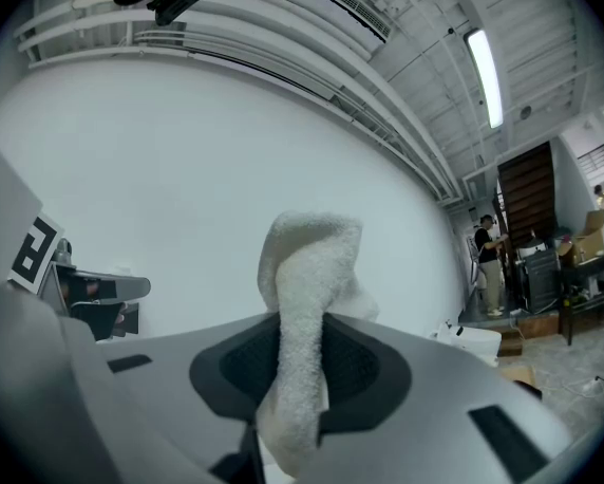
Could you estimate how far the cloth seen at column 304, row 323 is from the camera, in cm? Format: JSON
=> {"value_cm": 9.6}
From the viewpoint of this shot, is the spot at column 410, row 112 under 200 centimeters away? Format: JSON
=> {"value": true}
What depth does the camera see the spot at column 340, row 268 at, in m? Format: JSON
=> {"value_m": 0.107}
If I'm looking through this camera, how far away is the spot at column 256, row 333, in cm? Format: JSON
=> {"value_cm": 7.5}
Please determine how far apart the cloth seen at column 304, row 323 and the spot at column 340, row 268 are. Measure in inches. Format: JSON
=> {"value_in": 1.7}
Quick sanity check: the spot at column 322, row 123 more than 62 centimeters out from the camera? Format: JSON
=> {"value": true}
